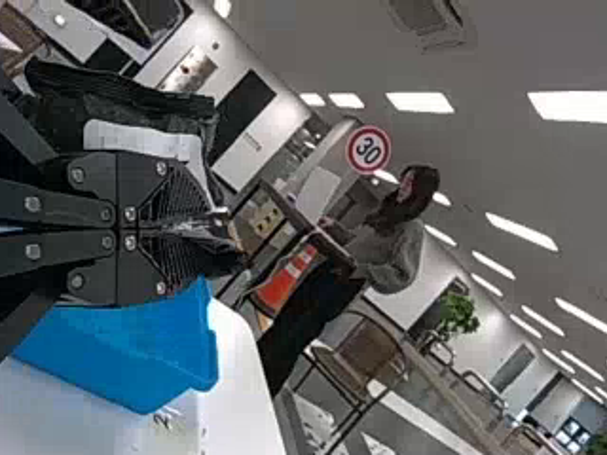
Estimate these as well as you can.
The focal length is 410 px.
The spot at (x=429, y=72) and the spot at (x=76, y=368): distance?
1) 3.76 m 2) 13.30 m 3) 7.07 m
1
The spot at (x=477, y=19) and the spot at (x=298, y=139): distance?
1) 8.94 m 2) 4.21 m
2
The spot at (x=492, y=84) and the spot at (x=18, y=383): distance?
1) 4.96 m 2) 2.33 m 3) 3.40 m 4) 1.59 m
3
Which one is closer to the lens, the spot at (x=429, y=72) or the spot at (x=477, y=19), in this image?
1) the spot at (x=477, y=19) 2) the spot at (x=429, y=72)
1
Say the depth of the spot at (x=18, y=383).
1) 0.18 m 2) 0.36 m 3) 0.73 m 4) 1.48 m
2
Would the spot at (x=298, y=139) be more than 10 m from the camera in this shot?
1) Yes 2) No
2
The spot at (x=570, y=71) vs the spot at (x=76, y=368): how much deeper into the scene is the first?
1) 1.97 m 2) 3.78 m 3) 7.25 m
1
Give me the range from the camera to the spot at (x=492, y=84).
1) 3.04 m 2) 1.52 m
1
